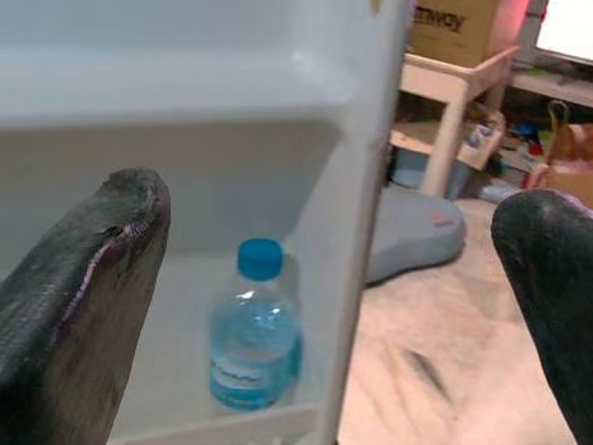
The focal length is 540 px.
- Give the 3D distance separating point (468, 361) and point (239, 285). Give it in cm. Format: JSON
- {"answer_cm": 76.6}
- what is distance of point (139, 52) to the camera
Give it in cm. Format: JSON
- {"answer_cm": 28.5}
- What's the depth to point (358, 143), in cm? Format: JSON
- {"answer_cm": 27.7}
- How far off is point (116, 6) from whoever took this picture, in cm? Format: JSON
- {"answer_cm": 27.4}
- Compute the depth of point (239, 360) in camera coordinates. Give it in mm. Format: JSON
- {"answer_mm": 370}
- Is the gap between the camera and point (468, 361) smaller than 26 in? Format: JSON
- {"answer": false}
